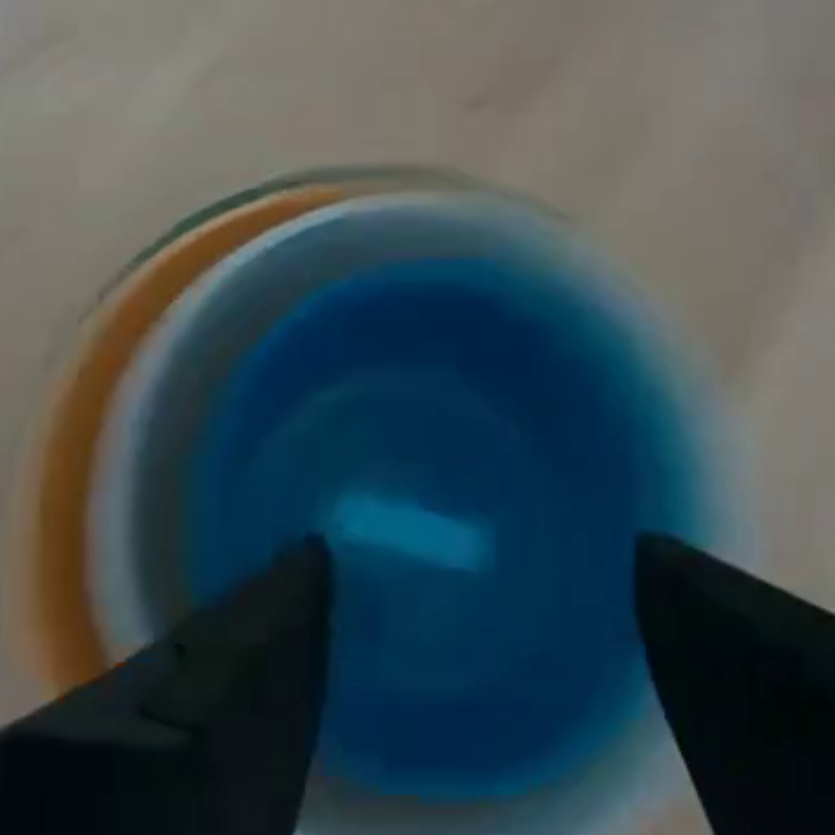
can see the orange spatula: No.
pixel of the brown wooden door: Not visible.
